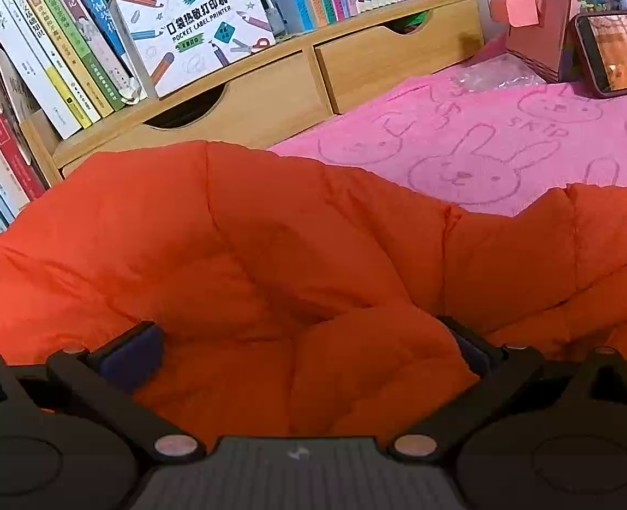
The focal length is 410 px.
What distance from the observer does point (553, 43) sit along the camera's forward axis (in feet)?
0.93

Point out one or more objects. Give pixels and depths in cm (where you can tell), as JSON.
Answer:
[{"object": "pink rabbit-print blanket", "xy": [490, 148], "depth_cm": 25.6}, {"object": "orange puffer jacket", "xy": [278, 268]}]

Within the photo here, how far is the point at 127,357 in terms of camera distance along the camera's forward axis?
106 mm

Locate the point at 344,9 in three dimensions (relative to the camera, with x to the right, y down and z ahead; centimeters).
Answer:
(3.2, -24.1, 34.5)

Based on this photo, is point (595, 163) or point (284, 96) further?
point (284, 96)

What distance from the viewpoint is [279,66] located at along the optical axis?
31.5 centimetres

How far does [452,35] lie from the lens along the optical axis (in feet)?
1.25

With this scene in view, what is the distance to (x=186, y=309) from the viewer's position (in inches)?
4.90

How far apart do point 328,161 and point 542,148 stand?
6.29 inches

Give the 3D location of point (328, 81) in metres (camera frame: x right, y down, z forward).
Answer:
(0.014, -0.155, 0.339)

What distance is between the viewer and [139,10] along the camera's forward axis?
9.55 inches

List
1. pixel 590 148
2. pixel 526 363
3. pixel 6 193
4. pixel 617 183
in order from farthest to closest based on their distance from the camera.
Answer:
1. pixel 6 193
2. pixel 590 148
3. pixel 617 183
4. pixel 526 363

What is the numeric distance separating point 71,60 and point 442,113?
0.33m

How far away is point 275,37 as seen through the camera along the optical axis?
12.70 inches

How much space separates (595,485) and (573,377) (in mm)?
38

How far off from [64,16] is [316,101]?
24.8 cm

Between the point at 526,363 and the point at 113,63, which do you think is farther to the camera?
the point at 113,63

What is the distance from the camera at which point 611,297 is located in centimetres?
10.4
